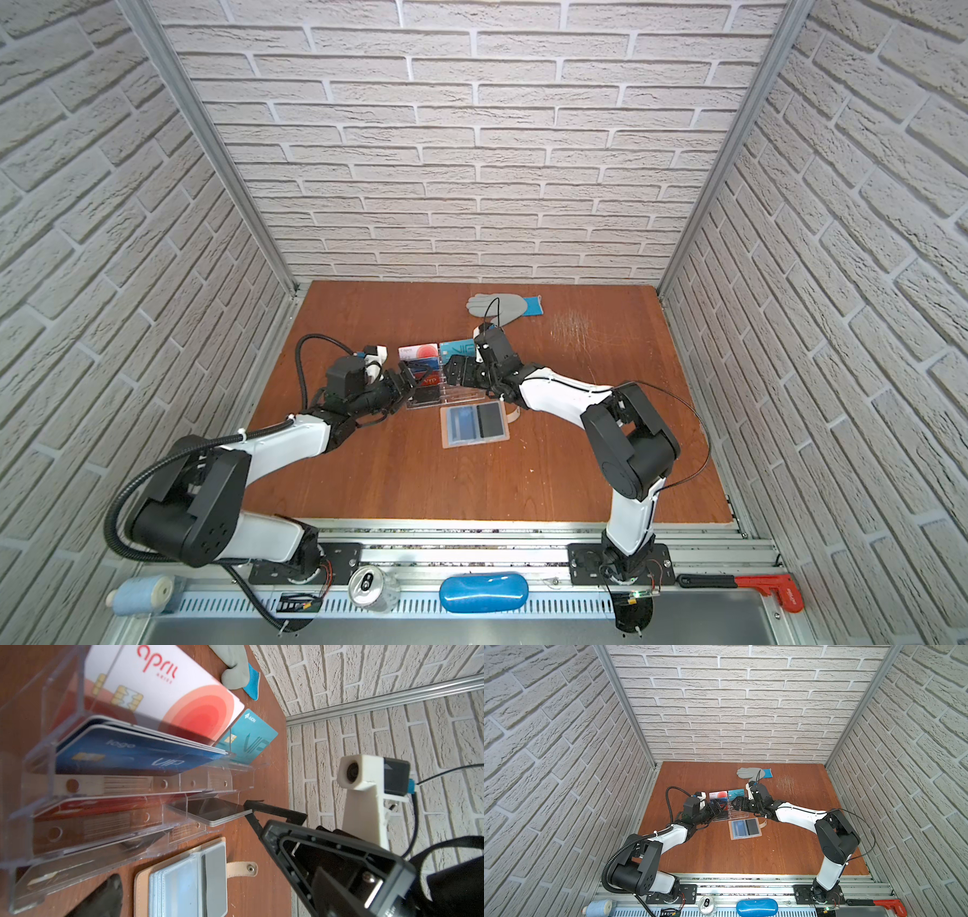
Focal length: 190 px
1. As viewed from the wrist camera, by how much is the red circle at (201, 714) above or below the gripper's line, in inches? Use signs: + is down.
-2.5
2. Along the approach axis only, how far from the fingertips to the red circle at (201, 714), in inches?
2.2
3. Give me the side offset to the red circle at (201, 714), measured from the fingertips. Give it in inches. Count right as positive.
-0.4
